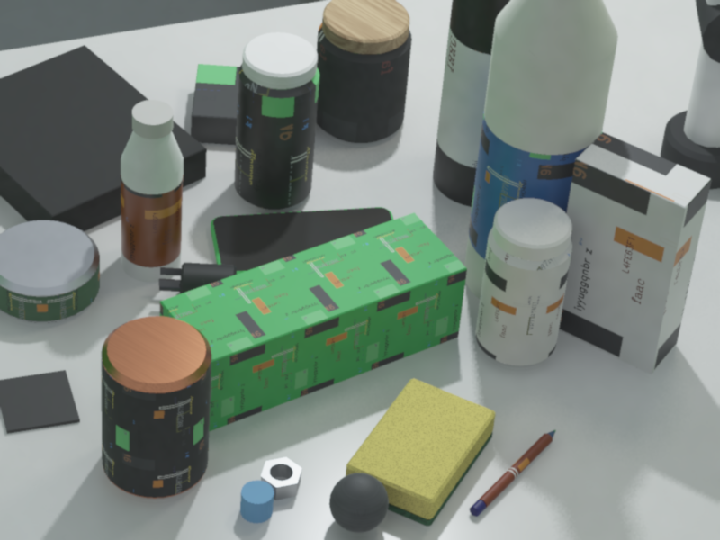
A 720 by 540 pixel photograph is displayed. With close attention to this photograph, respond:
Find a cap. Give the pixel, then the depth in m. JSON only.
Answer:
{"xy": [256, 501], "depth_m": 1.601}

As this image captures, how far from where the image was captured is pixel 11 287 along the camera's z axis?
5.673 feet

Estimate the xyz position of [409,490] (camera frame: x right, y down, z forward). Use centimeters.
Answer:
(3.4, 15.1, 161.0)

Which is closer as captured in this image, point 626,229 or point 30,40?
point 626,229

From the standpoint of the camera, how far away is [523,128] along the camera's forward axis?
168.1cm

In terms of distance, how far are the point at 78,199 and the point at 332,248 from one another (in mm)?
218

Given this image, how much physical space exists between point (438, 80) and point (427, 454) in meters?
0.474

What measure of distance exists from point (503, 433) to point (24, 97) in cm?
50.1

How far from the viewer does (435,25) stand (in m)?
2.073

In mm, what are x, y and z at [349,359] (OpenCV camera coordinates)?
(-8, 65, 1712)

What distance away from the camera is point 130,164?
1727 millimetres

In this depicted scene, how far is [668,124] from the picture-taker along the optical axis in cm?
193.2

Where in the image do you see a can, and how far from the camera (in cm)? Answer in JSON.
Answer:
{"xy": [156, 406], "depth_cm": 156.0}

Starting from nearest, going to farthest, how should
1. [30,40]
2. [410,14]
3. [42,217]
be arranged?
[42,217], [410,14], [30,40]

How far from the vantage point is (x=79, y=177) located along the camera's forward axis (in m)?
1.833

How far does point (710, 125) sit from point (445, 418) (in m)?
0.389

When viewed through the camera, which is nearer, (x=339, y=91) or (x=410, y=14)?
(x=339, y=91)

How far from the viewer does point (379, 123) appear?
1.922 m

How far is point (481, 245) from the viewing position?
69.77 inches
